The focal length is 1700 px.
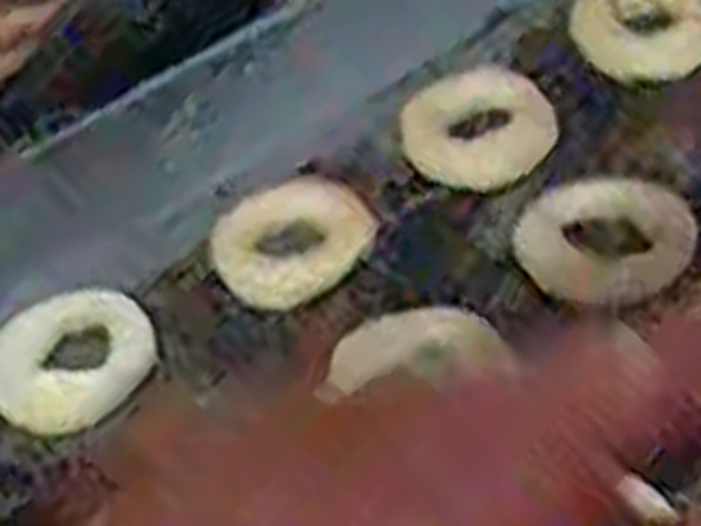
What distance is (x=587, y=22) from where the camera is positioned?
913 millimetres

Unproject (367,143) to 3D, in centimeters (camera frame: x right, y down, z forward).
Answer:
(0.9, -6.4, 90.9)

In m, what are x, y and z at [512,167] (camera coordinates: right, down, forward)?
(0.083, -0.049, 0.869)

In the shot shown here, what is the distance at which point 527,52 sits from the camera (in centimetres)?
91.5

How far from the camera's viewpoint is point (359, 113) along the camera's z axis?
2.933 ft

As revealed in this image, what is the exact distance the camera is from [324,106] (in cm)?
88.6

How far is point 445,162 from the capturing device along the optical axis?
0.873m

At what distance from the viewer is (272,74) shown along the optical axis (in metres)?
0.857

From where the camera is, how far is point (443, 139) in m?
0.866

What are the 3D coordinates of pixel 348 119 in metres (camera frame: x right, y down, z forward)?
(-0.001, -0.076, 0.894)

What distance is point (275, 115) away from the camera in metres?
0.866
